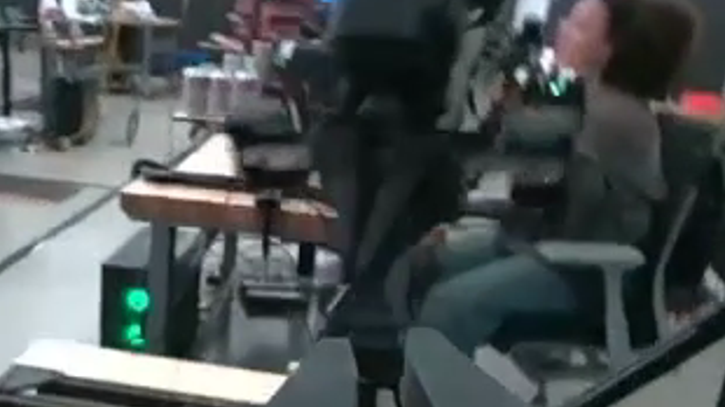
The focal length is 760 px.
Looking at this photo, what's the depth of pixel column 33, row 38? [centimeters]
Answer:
Depth: 568.0 centimeters.
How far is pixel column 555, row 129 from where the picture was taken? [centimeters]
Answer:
It's about 38.4 centimeters away.
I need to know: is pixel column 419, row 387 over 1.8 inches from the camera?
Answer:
Yes.
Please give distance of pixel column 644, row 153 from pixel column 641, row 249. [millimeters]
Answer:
It comes to 263 millimeters.
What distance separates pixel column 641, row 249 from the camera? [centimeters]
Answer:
215.6 centimeters, roughly.
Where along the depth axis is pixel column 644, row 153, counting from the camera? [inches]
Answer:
About 83.2 inches.
